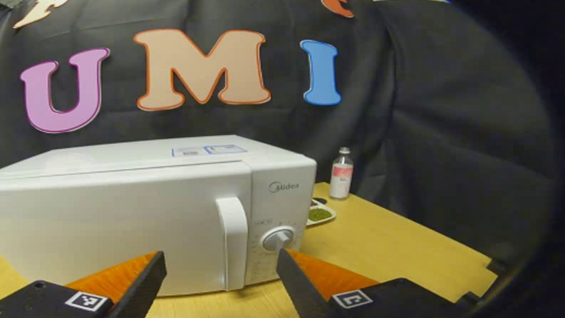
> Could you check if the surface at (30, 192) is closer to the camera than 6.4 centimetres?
no
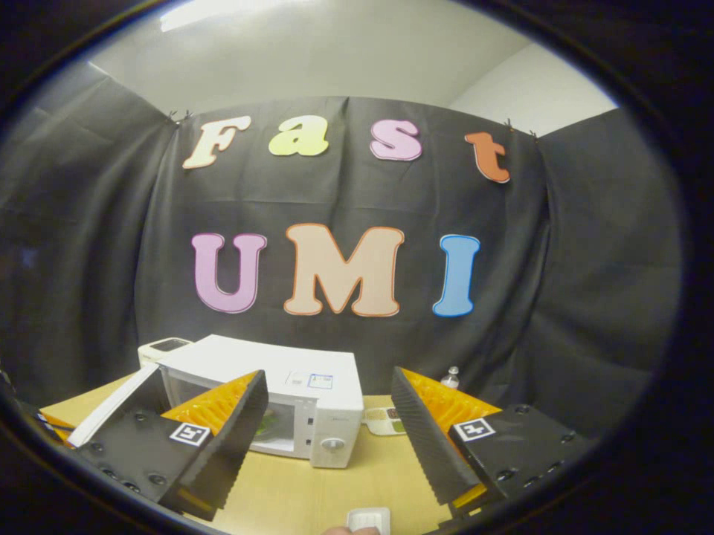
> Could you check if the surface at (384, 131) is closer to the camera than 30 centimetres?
no
